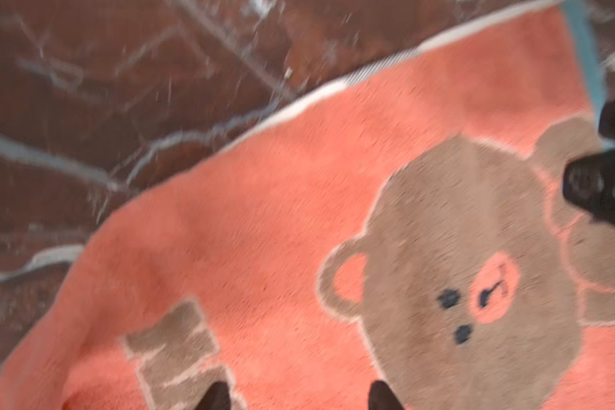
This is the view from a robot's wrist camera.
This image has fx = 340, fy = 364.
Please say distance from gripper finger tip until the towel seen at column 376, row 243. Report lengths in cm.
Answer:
9.5
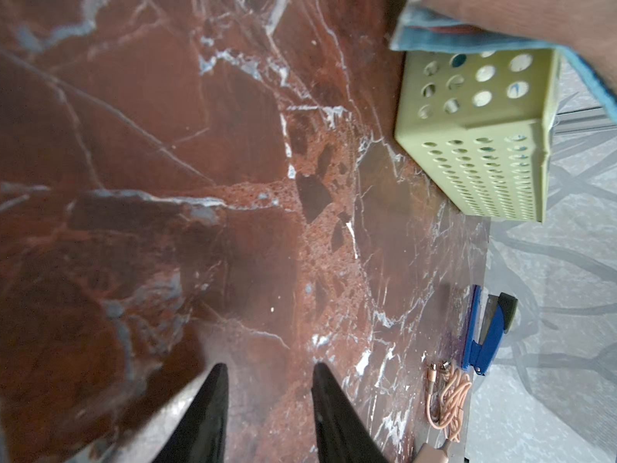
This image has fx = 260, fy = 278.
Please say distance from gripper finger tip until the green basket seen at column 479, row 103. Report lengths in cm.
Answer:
19.5
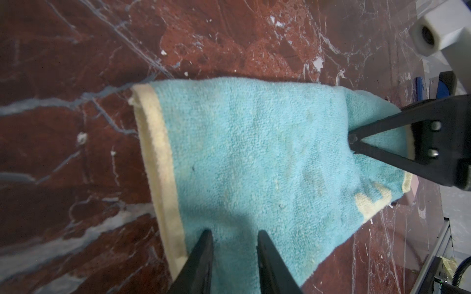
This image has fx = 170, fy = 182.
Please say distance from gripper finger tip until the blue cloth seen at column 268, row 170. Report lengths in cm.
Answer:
4.7
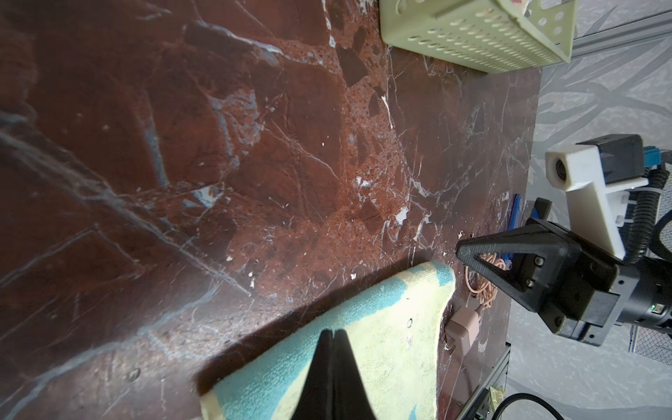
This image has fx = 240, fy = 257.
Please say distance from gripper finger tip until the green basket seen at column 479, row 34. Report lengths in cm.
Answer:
22.2
